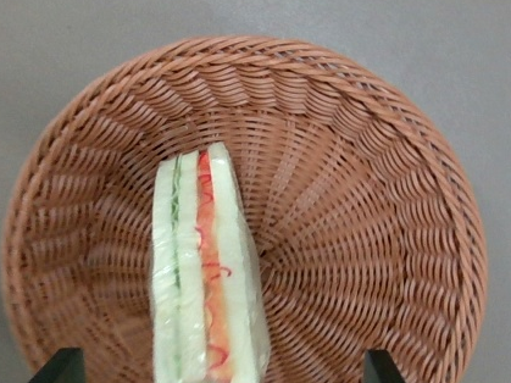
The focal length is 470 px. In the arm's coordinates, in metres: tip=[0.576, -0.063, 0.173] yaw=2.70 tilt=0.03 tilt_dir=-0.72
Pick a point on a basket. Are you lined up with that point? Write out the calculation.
Basket: at (382, 212)
Spot straight below the gripper: (243, 282)
Gap right in the picture ≈ 0.089 m
Gap up in the picture ≈ 0.021 m
Picture right, in the arm's axes = (cos(yaw), sin(yaw)) = (cos(2.70), sin(2.70)) = (-0.904, 0.427)
Picture up, in the arm's axes = (-sin(yaw), cos(yaw)) = (-0.427, -0.904)
Move = gap right * picture right + gap up * picture up = 0.089 * (-0.904, 0.427) + 0.021 * (-0.427, -0.904) = (-0.089, 0.019) m
New position = tip + move = (0.576, -0.063) + (-0.089, 0.019) = (0.487, -0.044) m
Length of the move = sqrt((-0.089)^2 + 0.019^2) = 0.091 m
Lined up (within 0.02 m)? 0.091 >= 0.02, so no
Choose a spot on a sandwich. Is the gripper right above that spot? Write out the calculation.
Sandwich: at (205, 286)
Spot straight below the gripper: (243, 282)
Gap right in the picture ≈ -0.019 m
Gap up in the picture ≈ 0.000 m
Picture right, in the arm's axes = (cos(yaw), sin(yaw)) = (cos(2.70), sin(2.70)) = (-0.904, 0.427)
Picture up, in the arm's axes = (-sin(yaw), cos(yaw)) = (-0.427, -0.904)
Move = gap right * picture right + gap up * picture up = -0.019 * (-0.904, 0.427) + 0.000 * (-0.427, -0.904) = (0.017, -0.008) m
New position = tip + move = (0.576, -0.063) + (0.017, -0.008) = (0.593, -0.071) m
Length of the move = sqrt(0.017^2 + (-0.008)^2) = 0.019 m
Lined up (within 0.02 m)? 0.019 < 0.02, so yes
